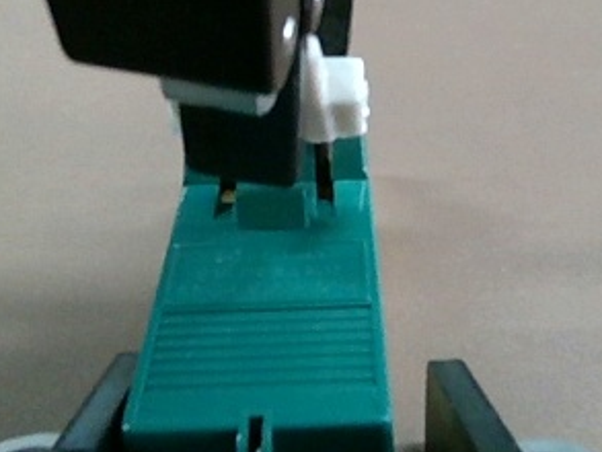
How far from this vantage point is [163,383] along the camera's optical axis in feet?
0.450

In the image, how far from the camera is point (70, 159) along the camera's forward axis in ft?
0.854

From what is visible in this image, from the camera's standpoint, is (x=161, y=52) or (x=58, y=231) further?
(x=58, y=231)

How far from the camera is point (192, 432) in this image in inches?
5.11

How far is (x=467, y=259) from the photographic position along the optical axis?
206 millimetres

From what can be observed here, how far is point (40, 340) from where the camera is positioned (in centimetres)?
19.2

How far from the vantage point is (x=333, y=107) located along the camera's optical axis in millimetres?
158

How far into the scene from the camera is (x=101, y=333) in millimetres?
193

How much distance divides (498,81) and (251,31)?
212 mm

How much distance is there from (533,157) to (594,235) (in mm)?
43

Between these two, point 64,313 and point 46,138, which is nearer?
point 64,313

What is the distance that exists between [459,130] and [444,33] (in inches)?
3.37

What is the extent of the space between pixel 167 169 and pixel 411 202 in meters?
0.078

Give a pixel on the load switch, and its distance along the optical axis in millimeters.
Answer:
(255, 340), 143 millimeters

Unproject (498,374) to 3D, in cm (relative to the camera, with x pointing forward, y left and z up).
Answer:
(17.4, -4.3, -3.2)

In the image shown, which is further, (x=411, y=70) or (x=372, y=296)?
(x=411, y=70)

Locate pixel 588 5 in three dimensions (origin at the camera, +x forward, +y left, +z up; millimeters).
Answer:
(355, -135, 103)

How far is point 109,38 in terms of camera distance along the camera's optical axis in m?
0.105
